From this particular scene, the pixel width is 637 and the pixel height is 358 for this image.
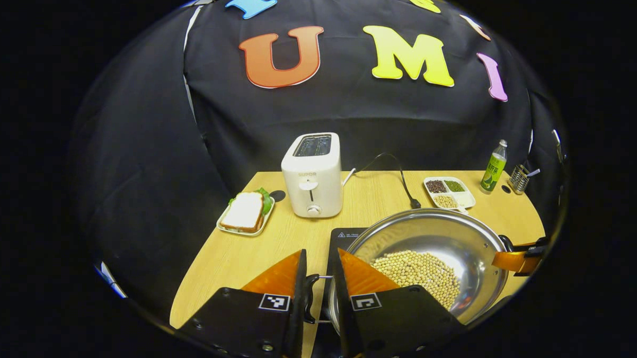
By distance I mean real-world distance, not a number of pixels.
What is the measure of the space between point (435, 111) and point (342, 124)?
36.1 centimetres

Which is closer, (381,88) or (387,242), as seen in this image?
(387,242)

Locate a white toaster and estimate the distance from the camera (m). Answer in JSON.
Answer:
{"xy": [312, 175], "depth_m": 0.320}

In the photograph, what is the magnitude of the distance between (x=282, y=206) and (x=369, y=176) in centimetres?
29.2

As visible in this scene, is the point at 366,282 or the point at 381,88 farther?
the point at 381,88

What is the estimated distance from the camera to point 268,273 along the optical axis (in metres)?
0.099

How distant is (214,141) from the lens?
0.593m

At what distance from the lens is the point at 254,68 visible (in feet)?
1.456

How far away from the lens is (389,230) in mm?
196

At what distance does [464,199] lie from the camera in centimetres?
35.1

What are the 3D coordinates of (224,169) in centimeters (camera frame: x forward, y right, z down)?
(66.3, -41.0, -4.9)

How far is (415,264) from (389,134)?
48.8 centimetres

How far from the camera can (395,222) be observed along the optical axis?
196 mm

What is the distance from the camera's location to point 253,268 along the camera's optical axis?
0.270m

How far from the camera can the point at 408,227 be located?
0.661 feet

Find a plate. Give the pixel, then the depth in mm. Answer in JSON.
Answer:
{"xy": [248, 234], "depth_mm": 332}

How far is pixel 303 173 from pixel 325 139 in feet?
0.485

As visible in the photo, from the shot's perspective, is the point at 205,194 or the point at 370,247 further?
the point at 205,194

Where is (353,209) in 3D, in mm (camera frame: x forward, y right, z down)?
(408, 86, 86)
